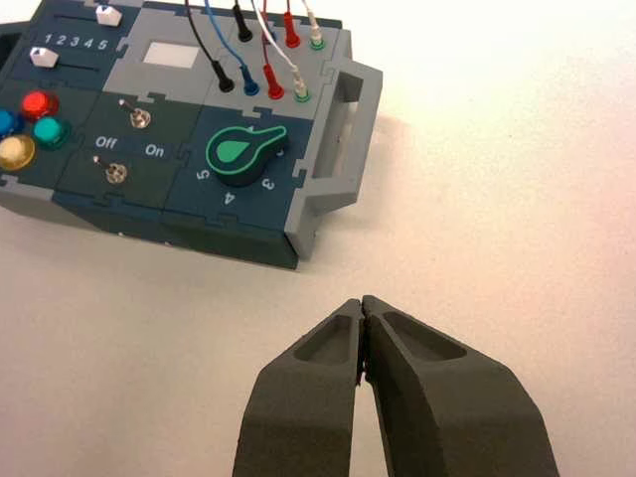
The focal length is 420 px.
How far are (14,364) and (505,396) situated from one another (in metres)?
0.459

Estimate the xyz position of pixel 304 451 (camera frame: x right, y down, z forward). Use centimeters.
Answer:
(-0.2, 3.5, 7.0)

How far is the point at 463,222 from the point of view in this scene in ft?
1.280

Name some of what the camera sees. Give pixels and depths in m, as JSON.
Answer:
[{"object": "bare bench", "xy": [564, 198], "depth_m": 0.385}]

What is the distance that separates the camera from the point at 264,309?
38.5 centimetres

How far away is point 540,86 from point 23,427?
0.589m

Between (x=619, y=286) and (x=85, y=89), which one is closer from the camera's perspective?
(x=619, y=286)

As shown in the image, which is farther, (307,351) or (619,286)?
(619,286)

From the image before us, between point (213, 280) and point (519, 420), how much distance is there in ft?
1.170

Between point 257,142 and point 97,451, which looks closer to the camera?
point 257,142

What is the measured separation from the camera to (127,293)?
0.407m

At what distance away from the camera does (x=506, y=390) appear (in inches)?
2.97

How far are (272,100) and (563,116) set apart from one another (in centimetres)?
29.1

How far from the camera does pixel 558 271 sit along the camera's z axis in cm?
36.4

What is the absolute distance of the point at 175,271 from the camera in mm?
408

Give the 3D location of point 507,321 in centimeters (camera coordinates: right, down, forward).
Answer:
(16.3, 7.1, 35.6)

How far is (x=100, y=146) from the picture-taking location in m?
0.361

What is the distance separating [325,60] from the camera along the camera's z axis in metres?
0.364
